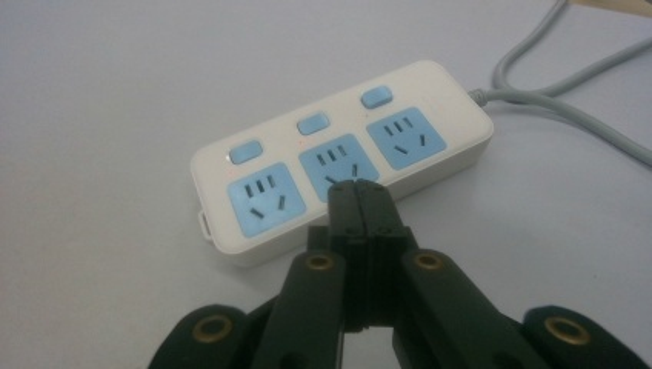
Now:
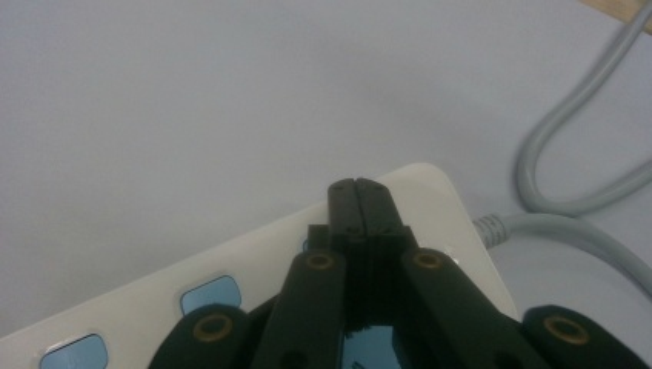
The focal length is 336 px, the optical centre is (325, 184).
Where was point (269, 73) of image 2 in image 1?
[330, 47]
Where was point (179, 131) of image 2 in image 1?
[281, 79]
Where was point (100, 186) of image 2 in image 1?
[239, 108]
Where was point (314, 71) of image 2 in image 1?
[357, 44]
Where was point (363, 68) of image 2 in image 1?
[387, 39]
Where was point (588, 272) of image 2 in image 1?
[558, 129]
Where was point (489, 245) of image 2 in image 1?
[476, 103]
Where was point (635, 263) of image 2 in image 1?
[589, 117]
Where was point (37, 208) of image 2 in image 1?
[207, 120]
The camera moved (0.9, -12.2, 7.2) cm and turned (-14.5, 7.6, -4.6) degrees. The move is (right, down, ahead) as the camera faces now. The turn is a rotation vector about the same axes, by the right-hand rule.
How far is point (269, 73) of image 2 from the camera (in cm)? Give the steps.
Match in image 1: (330, 47)
Lens distortion: small
With the camera's turn undone = (330, 47) rotated by (14.5, -7.6, 4.6) degrees = (299, -68)
Parallax in y = -68 − 73 = -141 px
Pixels from centre = -68 − 184 = -252 px
Depth = (focal length × move down − pixels from centre × move ahead) / parallax = (336 × (-12.2) − (-252) × 7.2) / (-141) = (-4099.2 − (-1814.4)) / (-141) = -2284.8 / (-141) = 16.2 cm
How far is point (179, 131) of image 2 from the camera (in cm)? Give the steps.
Match in image 1: (281, 79)
Lens distortion: small
With the camera's turn undone = (281, 79) rotated by (14.5, -7.6, 4.6) degrees = (239, -35)
Parallax in y = -35 − 131 = -166 px
Pixels from centre = -35 − 184 = -219 px
Depth = (focal length × move down − pixels from centre × move ahead) / parallax = (336 × (-12.2) − (-219) × 7.2) / (-166) = (-4099.2 − (-1576.8)) / (-166) = -2522.4 / (-166) = 15.2 cm
